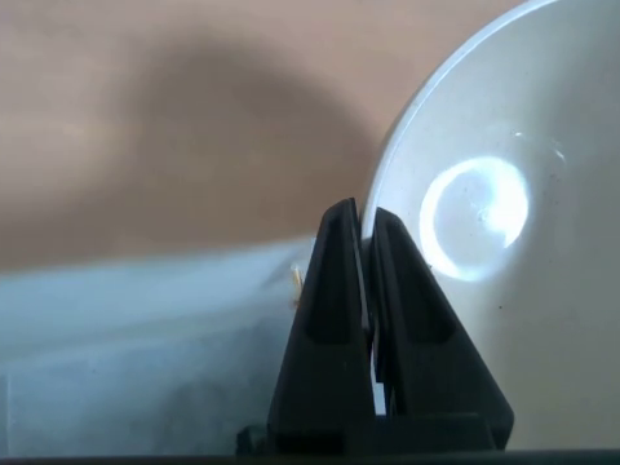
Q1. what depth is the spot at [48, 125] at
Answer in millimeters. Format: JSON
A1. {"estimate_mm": 163}

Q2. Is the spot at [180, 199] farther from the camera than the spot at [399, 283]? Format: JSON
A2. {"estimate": true}

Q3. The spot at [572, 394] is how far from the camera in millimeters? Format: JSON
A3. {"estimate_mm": 150}

